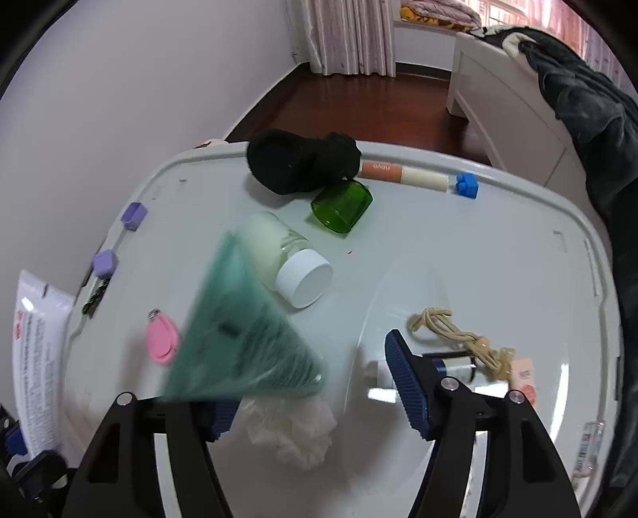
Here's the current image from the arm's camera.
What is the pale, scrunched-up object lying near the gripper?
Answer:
It looks like a crumpled white tissue.
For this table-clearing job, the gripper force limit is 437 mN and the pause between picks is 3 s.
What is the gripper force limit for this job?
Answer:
The gripper force limit is 437 mN.
If you measured from the camera, would the pink clipper case at (161, 342) or the crumpled white tissue at (295, 434) be closer? Answer in a sentence.
Answer:
In the depth comparison of the pink clipper case at (161, 342) and the crumpled white tissue at (295, 434), the closer one is the crumpled white tissue.
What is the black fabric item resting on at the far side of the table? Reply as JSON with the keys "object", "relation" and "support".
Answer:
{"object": "black fabric item", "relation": "on", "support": "white table"}
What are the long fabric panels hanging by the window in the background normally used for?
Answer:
They are curtains, used to block light and give privacy.
